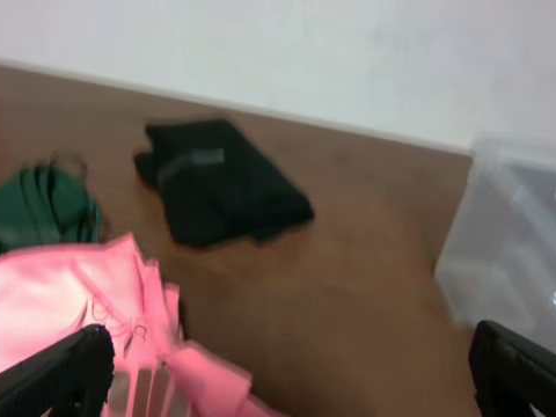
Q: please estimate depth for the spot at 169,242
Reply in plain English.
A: 13.5 inches.
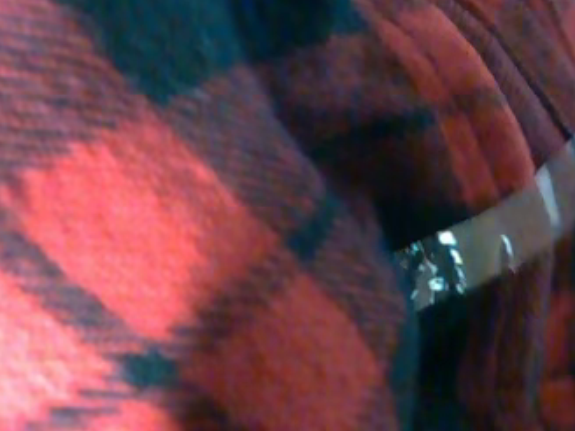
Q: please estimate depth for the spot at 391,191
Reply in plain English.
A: 5.0 inches.
